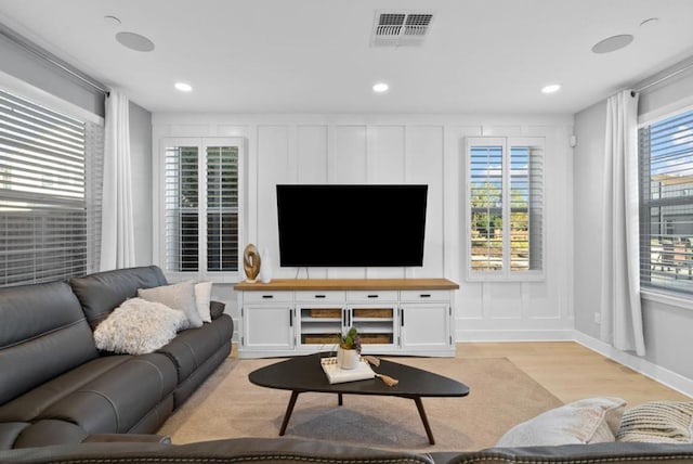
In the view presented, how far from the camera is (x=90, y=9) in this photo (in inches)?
94.1

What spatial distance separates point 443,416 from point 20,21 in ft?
12.7

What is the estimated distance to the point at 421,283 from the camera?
411cm

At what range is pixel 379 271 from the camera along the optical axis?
14.7 feet

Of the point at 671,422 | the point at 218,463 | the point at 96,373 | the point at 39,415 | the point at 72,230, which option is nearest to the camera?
the point at 218,463

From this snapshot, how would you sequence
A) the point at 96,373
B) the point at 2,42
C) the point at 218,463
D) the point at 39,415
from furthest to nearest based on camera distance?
the point at 2,42
the point at 96,373
the point at 39,415
the point at 218,463

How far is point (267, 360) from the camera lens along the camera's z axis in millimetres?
3939

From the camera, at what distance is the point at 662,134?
11.0ft

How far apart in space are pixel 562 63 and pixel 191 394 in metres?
3.93

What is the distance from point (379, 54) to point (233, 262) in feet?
9.15

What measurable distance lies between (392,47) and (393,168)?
178 cm

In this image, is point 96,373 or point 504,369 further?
point 504,369

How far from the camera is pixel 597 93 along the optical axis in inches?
151

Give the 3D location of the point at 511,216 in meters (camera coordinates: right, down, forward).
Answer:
(1.93, -0.18, 4.49)

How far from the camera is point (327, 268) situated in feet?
14.8

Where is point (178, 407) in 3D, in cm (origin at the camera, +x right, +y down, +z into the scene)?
(-118, 122, 269)

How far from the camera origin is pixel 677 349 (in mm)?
3178

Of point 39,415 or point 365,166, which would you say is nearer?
point 39,415

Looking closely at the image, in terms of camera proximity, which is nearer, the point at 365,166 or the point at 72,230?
the point at 72,230

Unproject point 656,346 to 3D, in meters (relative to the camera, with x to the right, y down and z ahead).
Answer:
(2.72, 1.00, 3.38)

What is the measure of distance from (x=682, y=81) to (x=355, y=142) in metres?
2.97

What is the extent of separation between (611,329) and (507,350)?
101 cm

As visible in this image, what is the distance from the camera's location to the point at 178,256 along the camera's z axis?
4.50 metres
